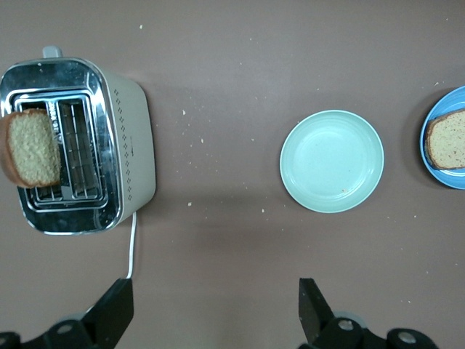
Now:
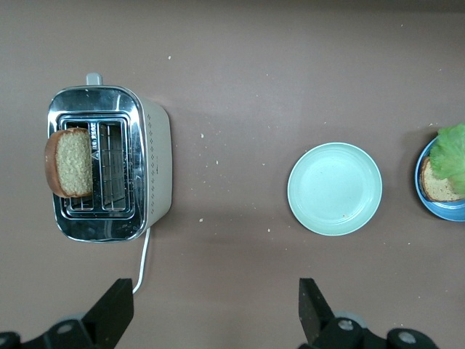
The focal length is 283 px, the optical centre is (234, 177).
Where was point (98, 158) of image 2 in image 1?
[61, 141]
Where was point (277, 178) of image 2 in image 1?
[269, 154]
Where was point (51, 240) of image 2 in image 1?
[33, 234]
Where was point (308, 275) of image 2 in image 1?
[307, 255]
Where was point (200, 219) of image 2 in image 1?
[189, 203]
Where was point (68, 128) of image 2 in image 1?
[24, 109]
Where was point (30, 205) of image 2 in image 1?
[7, 199]
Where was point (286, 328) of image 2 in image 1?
[287, 311]
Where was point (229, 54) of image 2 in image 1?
[207, 18]
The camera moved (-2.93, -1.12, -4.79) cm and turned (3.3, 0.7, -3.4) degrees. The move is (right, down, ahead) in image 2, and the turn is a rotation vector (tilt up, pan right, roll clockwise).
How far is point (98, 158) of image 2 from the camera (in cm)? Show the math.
Match in image 1: (61, 141)
Lens distortion: small
Without the rotation = (61, 141) rotated by (-3.3, -0.7, 3.4) degrees = (59, 147)
Disparity in x = 59 - 98 = -39 px
Pixels from centre = 59 - 234 = -175 px
Depth = (focal length × move right - pixels from centre × move ahead) / disparity = (283 × (-2.93) - (-175) × (-4.79)) / (-39) = (-829.19 - 838.25) / (-39) = -1667.44 / (-39) = 42.8 cm
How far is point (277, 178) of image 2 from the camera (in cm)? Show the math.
Match in image 1: (269, 154)
Lens distortion: small
Without the rotation = (269, 154) rotated by (-3.3, -0.7, 3.4) degrees = (266, 172)
Disparity in x = 266 - 277 = -11 px
Pixels from centre = 266 - 234 = 32 px
Depth = (focal length × move right - pixels from centre × move ahead) / disparity = (283 × (-2.93) - 32 × (-4.79)) / (-11) = (-829.19 - (-153.28)) / (-11) = -675.91 / (-11) = 61.4 cm
